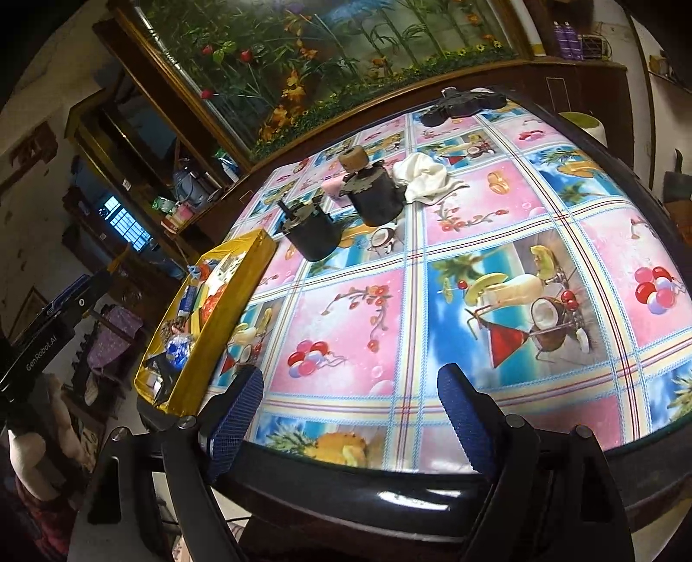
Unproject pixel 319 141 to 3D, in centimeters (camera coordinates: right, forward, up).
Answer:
(-17.7, 134.6, 89.7)

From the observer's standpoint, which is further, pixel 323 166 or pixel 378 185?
pixel 323 166

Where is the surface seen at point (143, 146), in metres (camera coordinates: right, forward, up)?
(-1.867, 1.567, 1.363)

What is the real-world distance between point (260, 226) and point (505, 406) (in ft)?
1.944

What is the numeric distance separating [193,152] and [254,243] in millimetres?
1630

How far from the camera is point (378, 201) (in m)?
0.323

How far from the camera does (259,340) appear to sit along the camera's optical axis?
0.323 m

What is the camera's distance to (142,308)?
996 mm

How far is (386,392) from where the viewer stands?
0.653ft

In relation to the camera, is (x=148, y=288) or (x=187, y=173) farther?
(x=187, y=173)

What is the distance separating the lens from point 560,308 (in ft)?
0.520

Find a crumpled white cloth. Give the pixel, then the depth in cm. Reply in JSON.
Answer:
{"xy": [426, 177], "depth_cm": 33.1}

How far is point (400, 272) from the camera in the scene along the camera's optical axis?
27.2 centimetres

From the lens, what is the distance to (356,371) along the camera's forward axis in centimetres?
22.6

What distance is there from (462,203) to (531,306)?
165mm

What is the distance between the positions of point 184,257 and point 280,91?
1.659 m

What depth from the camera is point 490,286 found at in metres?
0.206

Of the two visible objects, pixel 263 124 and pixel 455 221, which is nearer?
pixel 455 221
